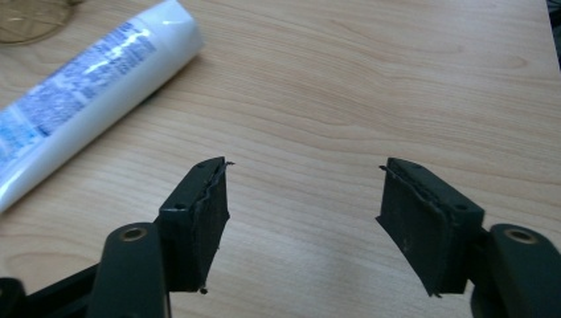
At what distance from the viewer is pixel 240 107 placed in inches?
7.23

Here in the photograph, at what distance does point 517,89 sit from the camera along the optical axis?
188 millimetres

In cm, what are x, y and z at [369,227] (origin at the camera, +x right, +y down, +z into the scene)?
(4.6, 3.4, 14.4)

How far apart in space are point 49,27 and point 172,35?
12.6cm

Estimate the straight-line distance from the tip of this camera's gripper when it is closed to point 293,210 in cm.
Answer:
4.1

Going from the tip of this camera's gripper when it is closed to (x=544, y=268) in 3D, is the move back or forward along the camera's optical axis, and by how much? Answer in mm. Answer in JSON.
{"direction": "back", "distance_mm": 58}

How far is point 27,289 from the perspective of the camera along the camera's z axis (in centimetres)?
13.2

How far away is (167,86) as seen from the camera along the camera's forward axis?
193mm

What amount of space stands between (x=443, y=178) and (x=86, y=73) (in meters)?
0.204

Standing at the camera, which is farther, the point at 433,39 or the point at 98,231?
the point at 433,39

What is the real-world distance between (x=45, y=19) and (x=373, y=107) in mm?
251

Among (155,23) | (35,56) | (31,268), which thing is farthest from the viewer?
(35,56)

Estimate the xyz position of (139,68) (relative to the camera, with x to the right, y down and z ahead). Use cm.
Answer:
(-8.0, -5.3, 16.5)

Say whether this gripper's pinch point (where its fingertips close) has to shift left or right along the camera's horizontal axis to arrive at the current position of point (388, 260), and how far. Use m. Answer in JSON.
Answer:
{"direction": "right", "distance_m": 0.043}

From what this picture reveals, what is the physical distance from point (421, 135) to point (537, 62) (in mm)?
114

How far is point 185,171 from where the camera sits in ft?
0.530

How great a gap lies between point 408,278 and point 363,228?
2.9 cm

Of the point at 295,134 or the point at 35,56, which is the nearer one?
the point at 295,134

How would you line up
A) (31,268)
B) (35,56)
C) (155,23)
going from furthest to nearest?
(35,56) → (155,23) → (31,268)

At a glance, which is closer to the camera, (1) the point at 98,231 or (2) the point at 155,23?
(1) the point at 98,231

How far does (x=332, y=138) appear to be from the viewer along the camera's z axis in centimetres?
17.1

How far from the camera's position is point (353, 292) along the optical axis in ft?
0.425

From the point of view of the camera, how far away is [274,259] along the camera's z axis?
13.7 centimetres

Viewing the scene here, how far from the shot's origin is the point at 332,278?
0.434ft

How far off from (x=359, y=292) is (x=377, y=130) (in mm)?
92

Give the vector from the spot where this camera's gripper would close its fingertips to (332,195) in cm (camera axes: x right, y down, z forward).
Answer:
(1.9, 1.1, 4.1)

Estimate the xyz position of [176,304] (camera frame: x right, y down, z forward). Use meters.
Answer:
(-0.046, 0.065, 0.128)
